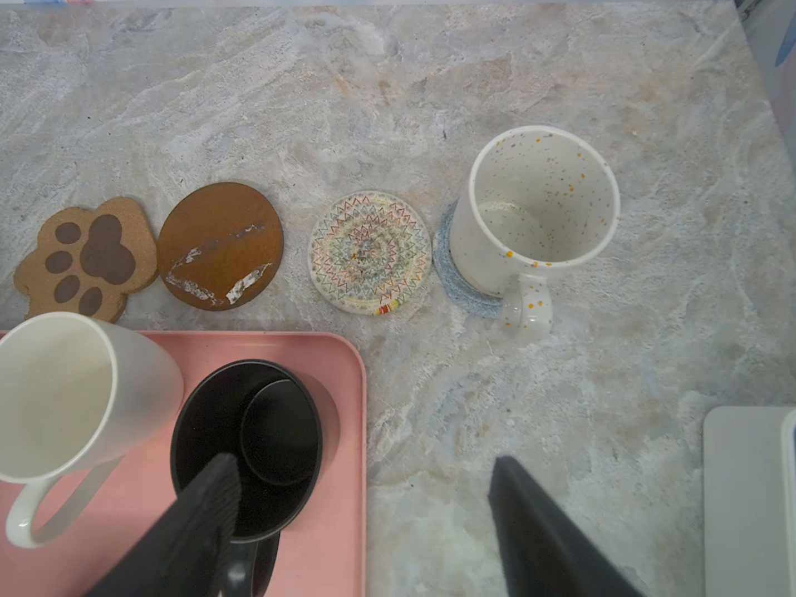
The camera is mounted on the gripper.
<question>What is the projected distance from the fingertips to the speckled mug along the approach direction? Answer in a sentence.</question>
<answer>Depth-wise, along the approach, the speckled mug lies in front of the fingers by 23.5cm.</answer>
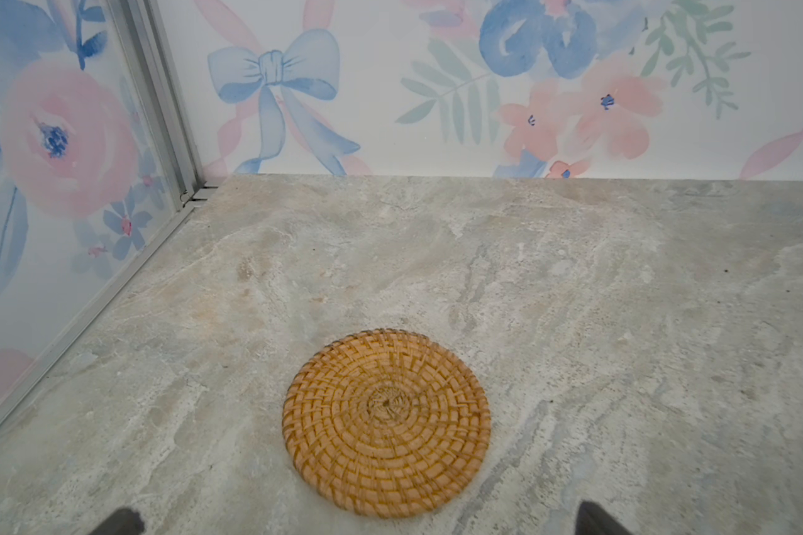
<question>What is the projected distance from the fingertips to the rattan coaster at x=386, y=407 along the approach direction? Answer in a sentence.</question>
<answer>Depth-wise, along the approach, the rattan coaster at x=386, y=407 lies in front of the fingers by 10.6cm.</answer>
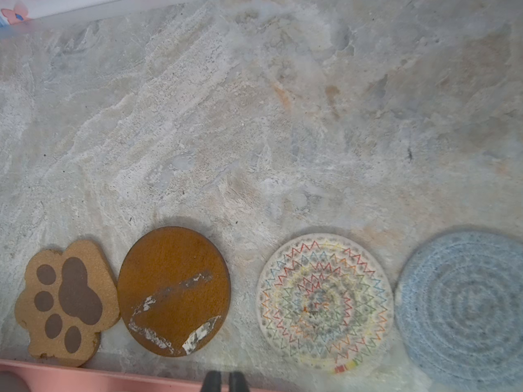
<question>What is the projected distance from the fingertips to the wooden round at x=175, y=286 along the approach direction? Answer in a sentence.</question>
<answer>Depth-wise, along the approach, the wooden round at x=175, y=286 lies in front of the fingers by 14.5cm.</answer>
